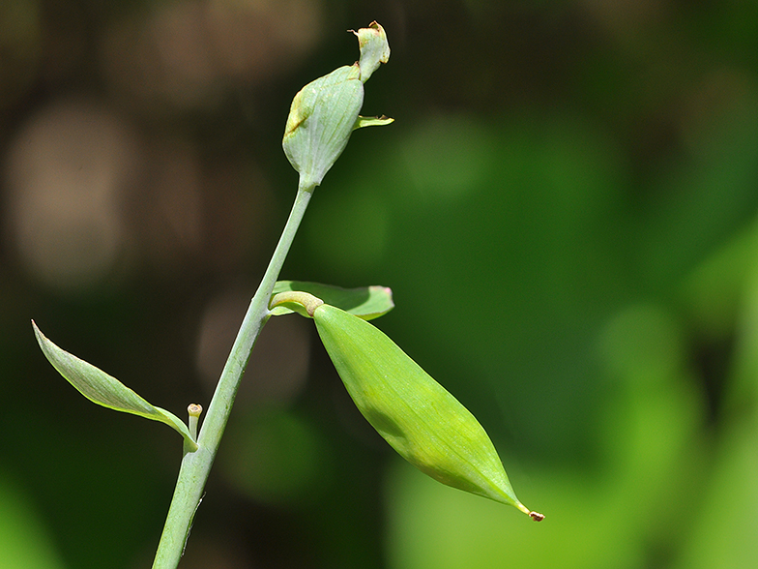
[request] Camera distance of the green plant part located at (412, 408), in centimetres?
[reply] Approximately 9.1 centimetres
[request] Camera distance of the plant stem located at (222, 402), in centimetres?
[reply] Approximately 9.2 centimetres
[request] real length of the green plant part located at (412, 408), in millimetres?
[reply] Approximately 30 millimetres
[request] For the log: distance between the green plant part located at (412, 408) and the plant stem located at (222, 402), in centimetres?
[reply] Approximately 1.8 centimetres
